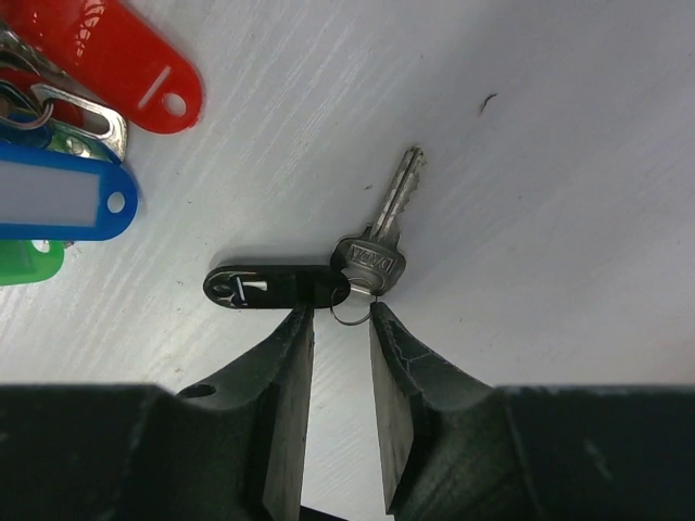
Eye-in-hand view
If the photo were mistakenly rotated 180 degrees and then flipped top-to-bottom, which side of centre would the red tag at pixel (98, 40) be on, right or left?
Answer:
right
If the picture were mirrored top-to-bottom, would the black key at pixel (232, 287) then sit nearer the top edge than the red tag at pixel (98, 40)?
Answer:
yes
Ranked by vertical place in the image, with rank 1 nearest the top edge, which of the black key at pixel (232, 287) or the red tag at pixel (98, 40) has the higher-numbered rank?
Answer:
the black key
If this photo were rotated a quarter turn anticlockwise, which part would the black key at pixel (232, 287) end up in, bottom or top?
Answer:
bottom
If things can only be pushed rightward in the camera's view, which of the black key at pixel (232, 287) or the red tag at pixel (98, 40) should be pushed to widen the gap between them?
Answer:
the black key
